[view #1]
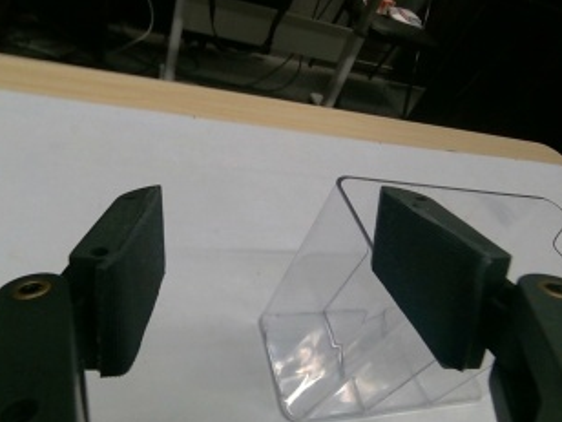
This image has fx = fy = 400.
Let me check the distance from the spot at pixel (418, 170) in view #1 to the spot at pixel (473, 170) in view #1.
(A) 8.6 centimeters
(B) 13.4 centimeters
(A)
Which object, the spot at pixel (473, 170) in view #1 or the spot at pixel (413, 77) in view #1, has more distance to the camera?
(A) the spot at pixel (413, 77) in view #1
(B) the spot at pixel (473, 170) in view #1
(A)
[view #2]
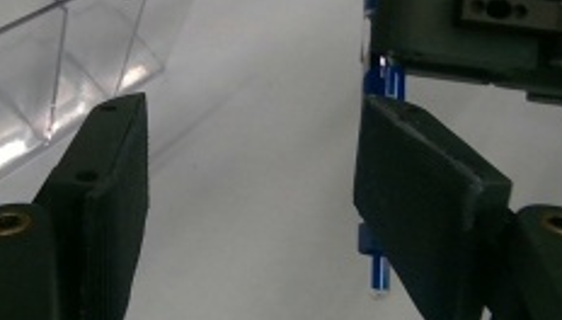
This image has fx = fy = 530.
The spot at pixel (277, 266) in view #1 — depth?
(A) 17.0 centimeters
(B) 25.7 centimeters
(B)
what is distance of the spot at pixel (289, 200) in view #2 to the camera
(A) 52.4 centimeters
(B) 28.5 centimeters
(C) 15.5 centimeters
(B)
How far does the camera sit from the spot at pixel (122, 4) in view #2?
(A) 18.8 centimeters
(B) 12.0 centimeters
(A)
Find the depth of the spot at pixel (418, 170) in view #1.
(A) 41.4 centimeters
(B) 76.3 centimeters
(A)
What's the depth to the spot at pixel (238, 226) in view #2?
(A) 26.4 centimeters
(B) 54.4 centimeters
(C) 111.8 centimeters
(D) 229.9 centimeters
(A)
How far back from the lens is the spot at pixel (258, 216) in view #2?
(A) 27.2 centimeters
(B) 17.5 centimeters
(A)
